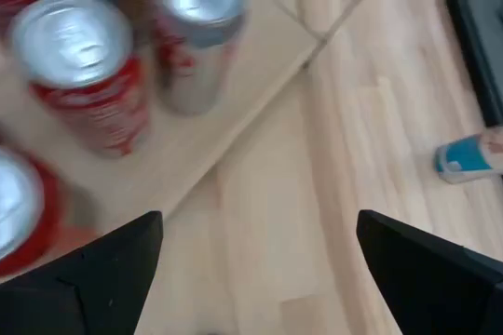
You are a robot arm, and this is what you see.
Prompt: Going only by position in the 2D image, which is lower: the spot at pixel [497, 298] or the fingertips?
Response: the spot at pixel [497, 298]

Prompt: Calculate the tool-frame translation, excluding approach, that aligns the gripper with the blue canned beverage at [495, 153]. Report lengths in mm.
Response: right by 261 mm, down by 39 mm

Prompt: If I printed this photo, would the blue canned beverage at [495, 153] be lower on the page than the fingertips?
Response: no

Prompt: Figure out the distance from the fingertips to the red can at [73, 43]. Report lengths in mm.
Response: around 134 mm

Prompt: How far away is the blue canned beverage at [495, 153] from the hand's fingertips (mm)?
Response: around 334 mm

